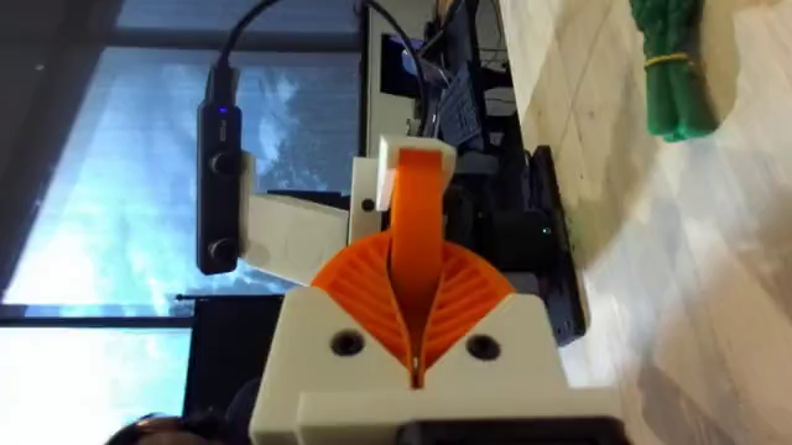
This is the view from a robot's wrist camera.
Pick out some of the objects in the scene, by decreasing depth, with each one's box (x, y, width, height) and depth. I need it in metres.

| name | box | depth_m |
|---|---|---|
| black keyboard | [438, 67, 45, 80] | 0.886 |
| green rope bundle | [630, 0, 87, 142] | 0.246 |

